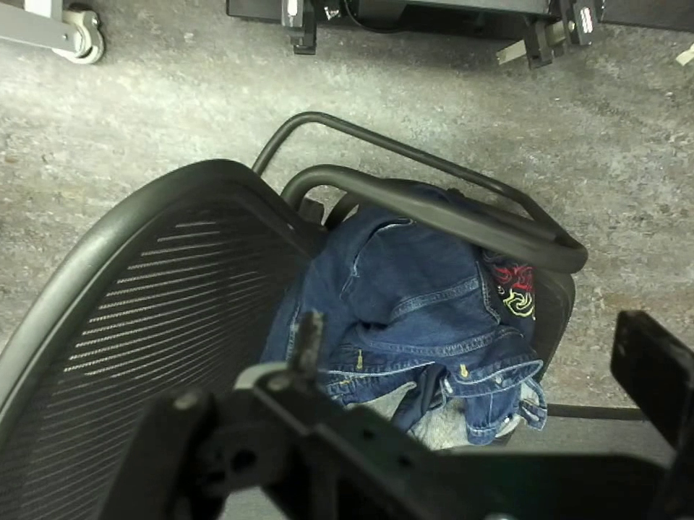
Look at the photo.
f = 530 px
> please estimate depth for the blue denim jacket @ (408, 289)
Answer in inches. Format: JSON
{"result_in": 25.1}
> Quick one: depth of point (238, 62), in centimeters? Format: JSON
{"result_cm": 119.7}
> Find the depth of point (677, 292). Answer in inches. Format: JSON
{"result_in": 50.4}
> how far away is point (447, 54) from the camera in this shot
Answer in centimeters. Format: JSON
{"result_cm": 117.4}
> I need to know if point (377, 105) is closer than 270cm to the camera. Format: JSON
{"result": true}
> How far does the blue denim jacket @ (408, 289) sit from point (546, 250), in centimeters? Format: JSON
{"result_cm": 16.6}
